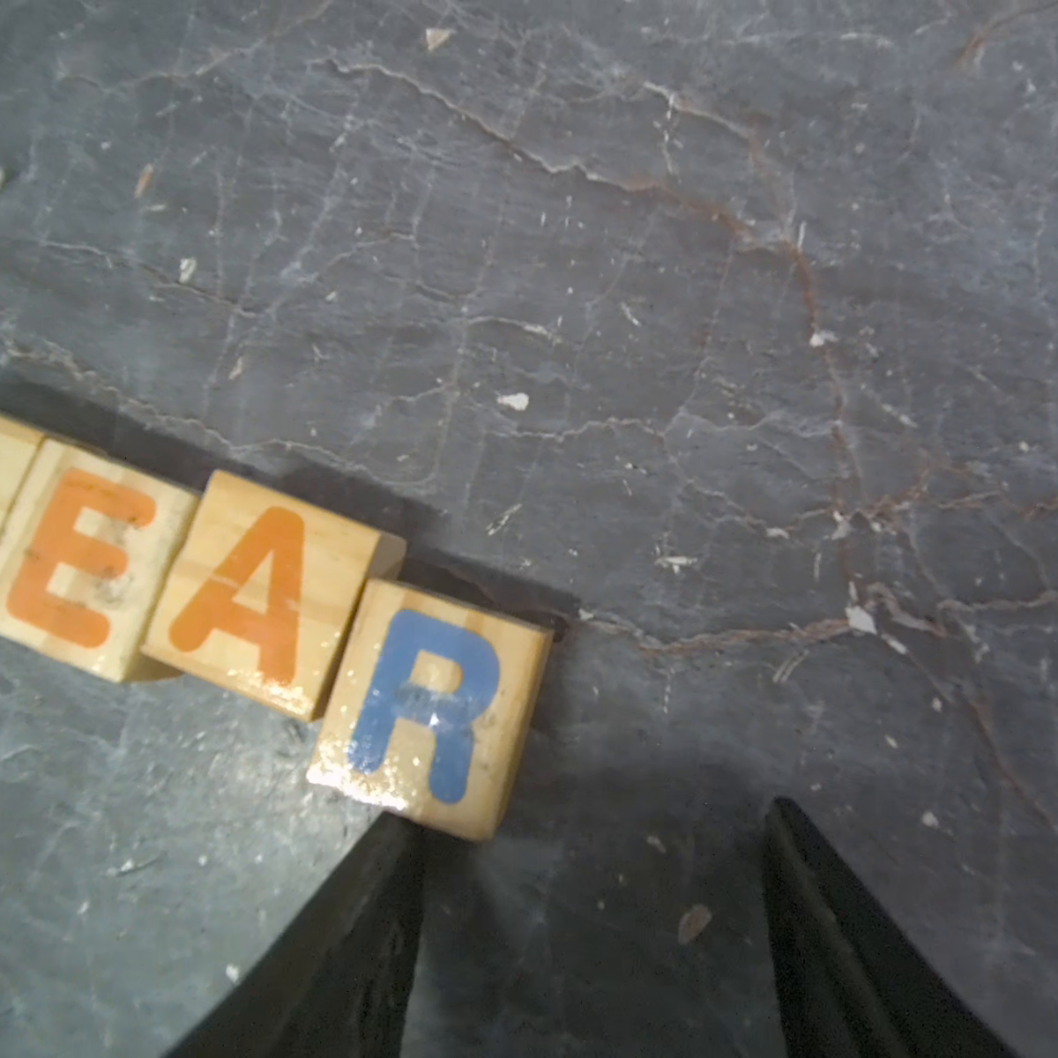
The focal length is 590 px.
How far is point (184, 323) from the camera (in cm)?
11.6
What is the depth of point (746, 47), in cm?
12.1
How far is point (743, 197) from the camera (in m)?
0.116
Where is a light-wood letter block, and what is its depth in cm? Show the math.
Position in the image: (275, 563)
Endpoints: (178, 556), (348, 628)
Apparent size = sqrt((348 - 178)^2 + (628 - 556)^2) = 185 px
Physical size ≈ 3.0 cm
Depth = focal length * physical size / apparent size = 590 * 3.0 / 185 = 9.6 cm
